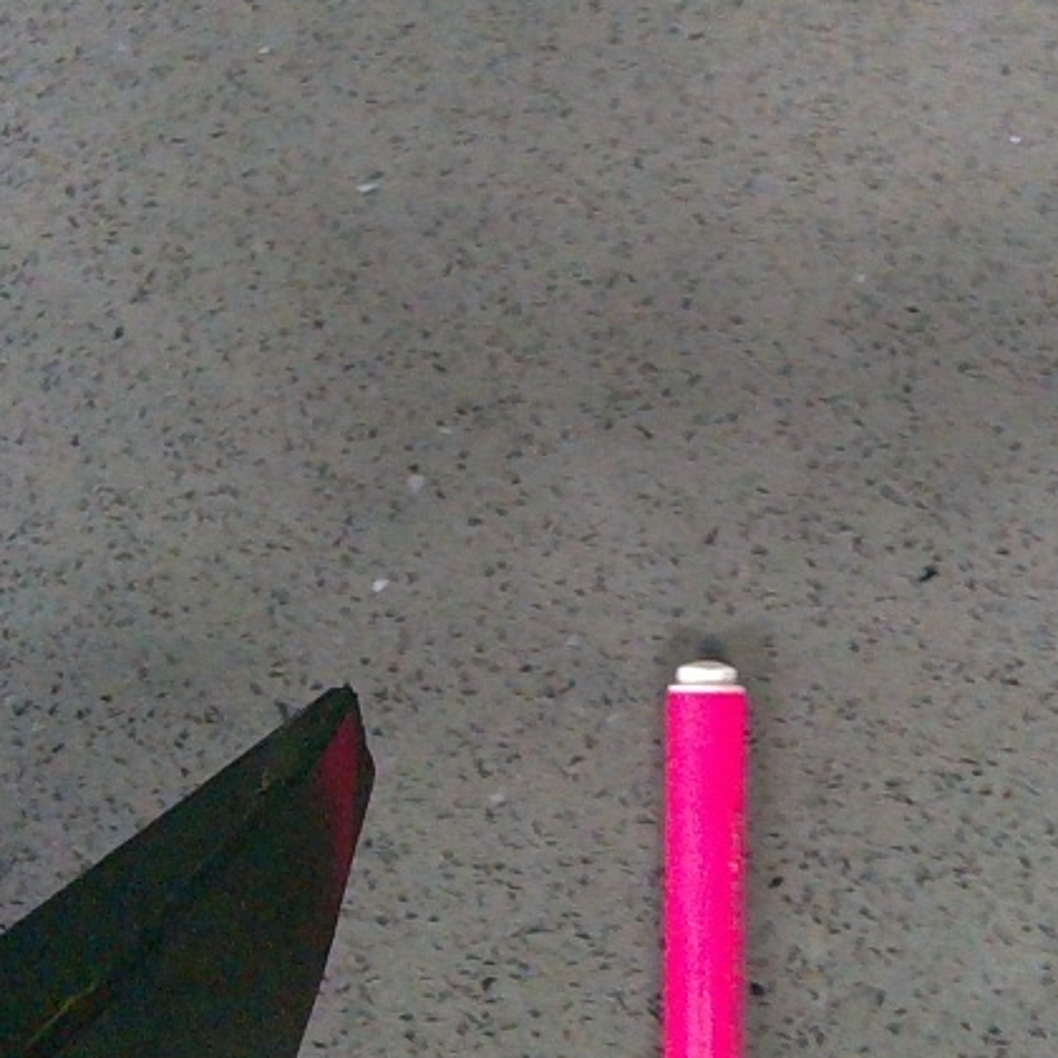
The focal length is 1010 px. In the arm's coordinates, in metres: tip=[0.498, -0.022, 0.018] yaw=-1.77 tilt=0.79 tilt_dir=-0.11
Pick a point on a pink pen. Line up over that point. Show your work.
Pink pen: pixel (704, 875)
Spot straight below the gripper: (761, 744)
Gap right in the picture ≈ -0.011 m
Gap up in the picture ≈ -0.025 m
Picture right, in the arm's axes = (cos(yaw), sin(yaw)) = (cos(-1.77), sin(-1.77)) = (-0.198, -0.980)
Picture up, in the arm's axes = (-sin(yaw), cos(yaw)) = (0.980, -0.198)
Move = gap right · picture right + gap up · picture up = -0.011 · (-0.198, -0.980) + (-0.025) · (0.980, -0.198) = (-0.022, 0.016) m
Goal = tip + move = (0.498, -0.022) + (-0.022, 0.016) = (0.476, -0.006) m
Length of the move = √((-0.022)² + 0.016²) = 0.027 m
Lined up before moving (within 0.02 m)? 0.027 ≥ 0.02, so no
